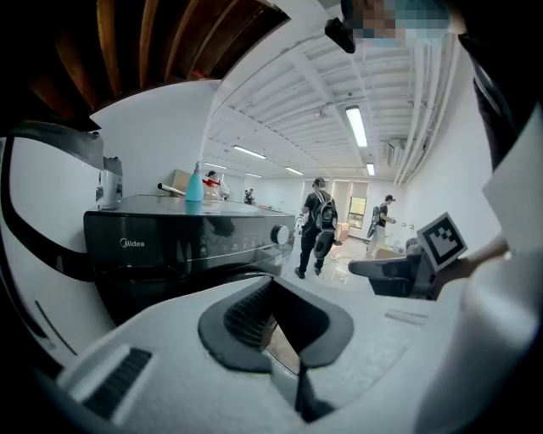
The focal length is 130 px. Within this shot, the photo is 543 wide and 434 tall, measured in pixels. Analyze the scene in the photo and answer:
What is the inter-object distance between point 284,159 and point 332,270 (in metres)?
4.240

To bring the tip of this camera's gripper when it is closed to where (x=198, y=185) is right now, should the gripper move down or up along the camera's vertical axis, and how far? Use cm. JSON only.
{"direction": "up", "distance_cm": 18.5}

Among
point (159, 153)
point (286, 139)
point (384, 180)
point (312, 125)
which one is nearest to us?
point (159, 153)

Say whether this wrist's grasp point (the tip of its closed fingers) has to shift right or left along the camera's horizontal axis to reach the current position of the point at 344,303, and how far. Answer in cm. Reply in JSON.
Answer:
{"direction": "right", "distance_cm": 93.3}

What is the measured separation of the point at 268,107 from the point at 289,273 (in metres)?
3.131

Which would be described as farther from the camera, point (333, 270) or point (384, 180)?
point (384, 180)

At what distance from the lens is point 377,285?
0.150m

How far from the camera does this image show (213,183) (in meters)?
1.010

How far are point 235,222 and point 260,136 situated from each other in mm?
3824

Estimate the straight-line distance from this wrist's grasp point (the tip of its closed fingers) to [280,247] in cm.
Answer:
33.9

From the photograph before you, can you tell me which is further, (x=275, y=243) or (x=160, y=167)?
(x=160, y=167)

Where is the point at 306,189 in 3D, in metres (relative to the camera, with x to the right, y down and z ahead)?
(1.413, -1.000, 5.088)

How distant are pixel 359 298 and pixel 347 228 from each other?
12.505 feet

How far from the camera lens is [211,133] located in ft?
10.683

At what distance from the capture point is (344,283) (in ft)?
6.070

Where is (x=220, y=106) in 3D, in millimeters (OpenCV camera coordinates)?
(-902, -1873, 1748)

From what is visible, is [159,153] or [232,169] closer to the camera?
[159,153]

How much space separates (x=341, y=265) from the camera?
8.256 ft

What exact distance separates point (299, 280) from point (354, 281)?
3.432 feet

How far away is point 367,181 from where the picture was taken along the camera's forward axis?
4.802 metres

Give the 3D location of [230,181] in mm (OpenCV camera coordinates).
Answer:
(-1779, -1369, 5231)

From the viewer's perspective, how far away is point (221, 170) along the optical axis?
5136 mm

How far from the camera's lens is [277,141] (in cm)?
359.5

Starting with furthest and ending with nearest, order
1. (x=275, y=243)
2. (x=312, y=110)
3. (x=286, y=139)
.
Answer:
1. (x=286, y=139)
2. (x=312, y=110)
3. (x=275, y=243)

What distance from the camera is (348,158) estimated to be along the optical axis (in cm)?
378.6

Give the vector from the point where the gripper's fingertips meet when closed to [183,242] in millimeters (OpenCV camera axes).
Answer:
(-181, 4, 109)

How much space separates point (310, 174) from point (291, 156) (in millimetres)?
1259
